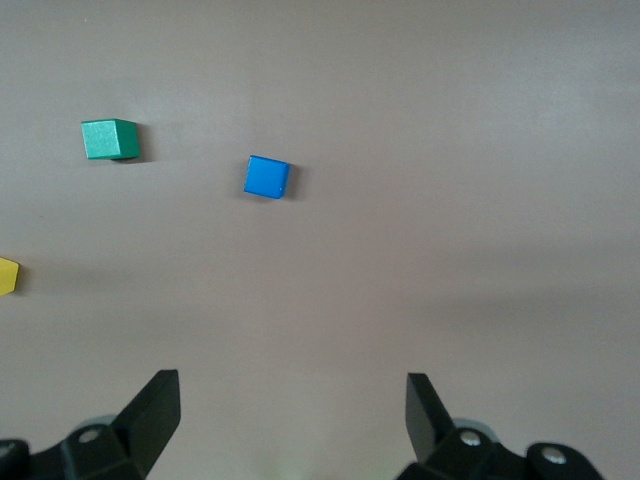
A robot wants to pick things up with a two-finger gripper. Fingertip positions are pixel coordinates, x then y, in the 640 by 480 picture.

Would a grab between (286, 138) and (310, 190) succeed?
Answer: No

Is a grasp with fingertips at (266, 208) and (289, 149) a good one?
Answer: Yes

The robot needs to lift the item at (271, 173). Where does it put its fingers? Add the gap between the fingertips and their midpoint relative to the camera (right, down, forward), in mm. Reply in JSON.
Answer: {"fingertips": [[244, 171], [295, 182]], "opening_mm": 73, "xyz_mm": [-74, -91, 545]}

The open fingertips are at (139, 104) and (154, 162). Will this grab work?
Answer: No

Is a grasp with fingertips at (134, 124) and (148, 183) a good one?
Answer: No

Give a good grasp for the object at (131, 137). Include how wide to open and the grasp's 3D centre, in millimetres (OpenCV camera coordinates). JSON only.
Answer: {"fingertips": [[112, 170], [115, 109]], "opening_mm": 86, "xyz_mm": [-296, -143, 545]}

